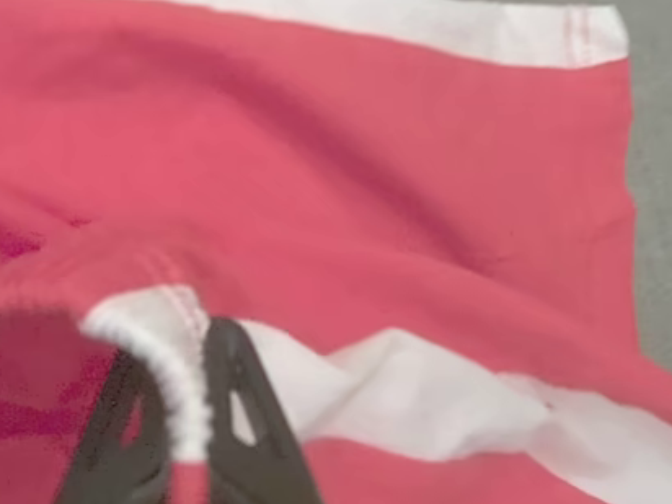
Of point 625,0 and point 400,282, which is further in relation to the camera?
point 625,0

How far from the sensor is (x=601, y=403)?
0.705 ft

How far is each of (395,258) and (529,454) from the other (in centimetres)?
6.0

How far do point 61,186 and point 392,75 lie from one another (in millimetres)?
91

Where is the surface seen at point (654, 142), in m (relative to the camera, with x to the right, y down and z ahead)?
(0.103, -0.036, 0.288)

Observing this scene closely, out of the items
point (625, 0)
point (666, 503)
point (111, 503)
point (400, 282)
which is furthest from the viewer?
point (625, 0)

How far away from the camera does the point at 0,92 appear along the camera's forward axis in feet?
0.48

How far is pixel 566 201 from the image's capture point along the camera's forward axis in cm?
24.4

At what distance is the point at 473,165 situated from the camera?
21.8 cm

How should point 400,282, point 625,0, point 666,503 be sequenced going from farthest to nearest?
point 625,0 → point 666,503 → point 400,282

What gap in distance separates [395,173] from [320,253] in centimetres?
3.4

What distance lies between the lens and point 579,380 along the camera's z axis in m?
0.21

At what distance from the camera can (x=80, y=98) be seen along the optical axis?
0.15 m

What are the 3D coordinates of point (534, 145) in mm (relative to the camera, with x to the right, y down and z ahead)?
(54, -29, 236)

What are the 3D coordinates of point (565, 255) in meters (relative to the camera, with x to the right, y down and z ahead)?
(0.063, 0.001, 0.241)

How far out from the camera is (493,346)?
0.20 meters

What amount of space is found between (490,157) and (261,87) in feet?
0.24

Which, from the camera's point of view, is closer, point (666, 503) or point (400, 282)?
point (400, 282)

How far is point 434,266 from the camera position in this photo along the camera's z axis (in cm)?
19.0

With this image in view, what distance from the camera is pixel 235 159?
17.6 centimetres

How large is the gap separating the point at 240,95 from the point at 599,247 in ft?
0.42
